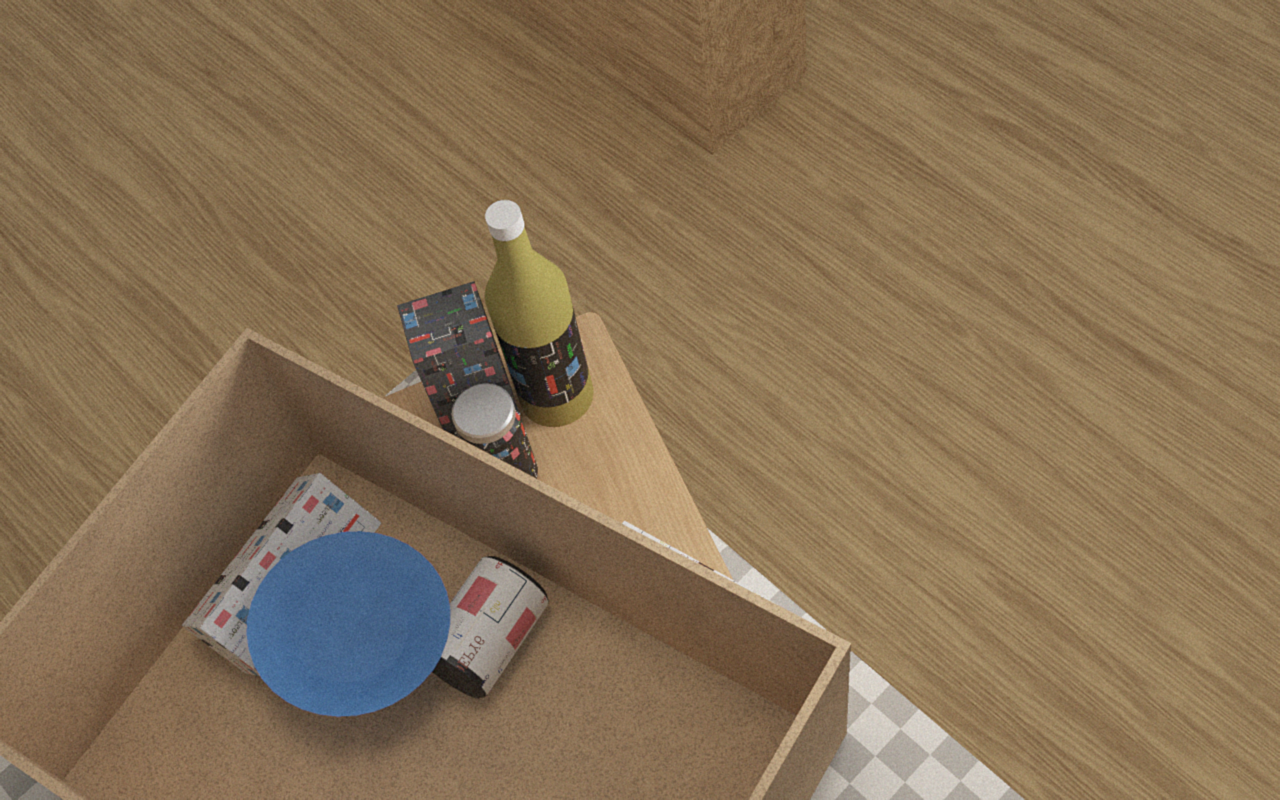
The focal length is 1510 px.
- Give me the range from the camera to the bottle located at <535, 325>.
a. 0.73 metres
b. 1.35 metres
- b. 1.35 metres
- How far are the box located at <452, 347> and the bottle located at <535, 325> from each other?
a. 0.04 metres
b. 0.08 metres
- b. 0.08 metres
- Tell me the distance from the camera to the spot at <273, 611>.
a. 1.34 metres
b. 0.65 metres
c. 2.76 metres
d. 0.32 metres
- a. 1.34 metres
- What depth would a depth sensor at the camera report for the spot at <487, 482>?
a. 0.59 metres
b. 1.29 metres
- b. 1.29 metres
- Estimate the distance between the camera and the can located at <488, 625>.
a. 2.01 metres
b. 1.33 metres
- b. 1.33 metres
